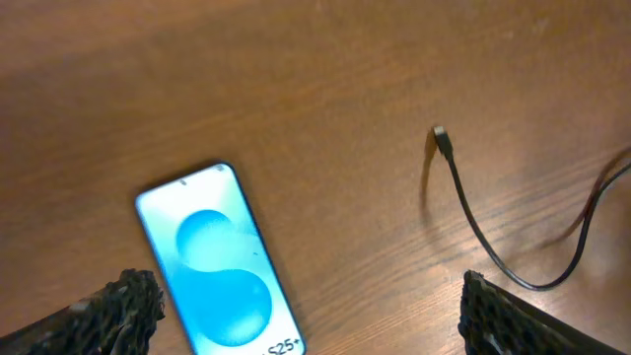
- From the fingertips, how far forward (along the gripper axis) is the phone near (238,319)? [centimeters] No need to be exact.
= 9
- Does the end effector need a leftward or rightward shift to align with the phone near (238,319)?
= left
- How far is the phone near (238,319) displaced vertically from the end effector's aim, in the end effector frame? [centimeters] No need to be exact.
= down 12
